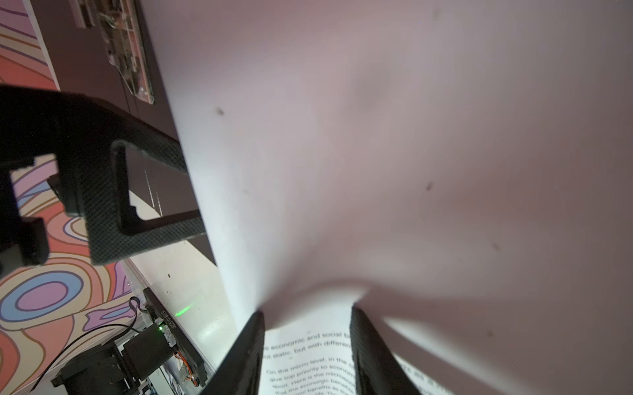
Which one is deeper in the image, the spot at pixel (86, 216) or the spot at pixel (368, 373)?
the spot at pixel (86, 216)
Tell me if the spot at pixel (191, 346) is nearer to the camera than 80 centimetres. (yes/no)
yes
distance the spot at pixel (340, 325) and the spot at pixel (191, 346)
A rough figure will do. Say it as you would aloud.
thirty-six centimetres
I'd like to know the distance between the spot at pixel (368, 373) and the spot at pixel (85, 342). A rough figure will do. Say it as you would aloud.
eighty-four centimetres
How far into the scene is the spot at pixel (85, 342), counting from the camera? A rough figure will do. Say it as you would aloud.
fifty-eight centimetres
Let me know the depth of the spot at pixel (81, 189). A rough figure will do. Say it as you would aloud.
nine centimetres
